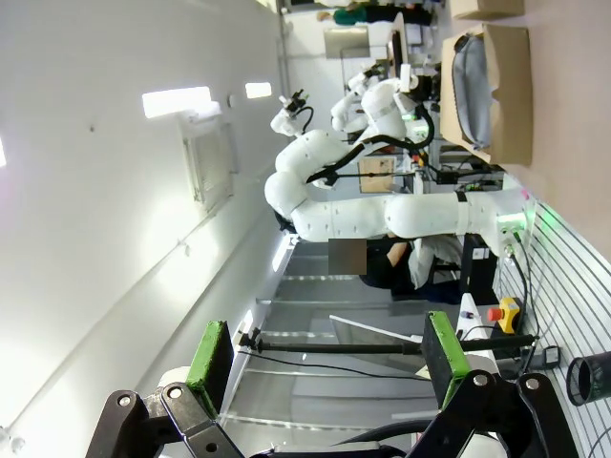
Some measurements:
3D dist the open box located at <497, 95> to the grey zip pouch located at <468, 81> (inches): 3
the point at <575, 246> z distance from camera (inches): 22
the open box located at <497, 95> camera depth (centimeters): 47
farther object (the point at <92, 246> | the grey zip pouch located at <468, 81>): point at <92, 246>
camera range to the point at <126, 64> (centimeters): 193
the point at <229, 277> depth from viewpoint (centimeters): 346
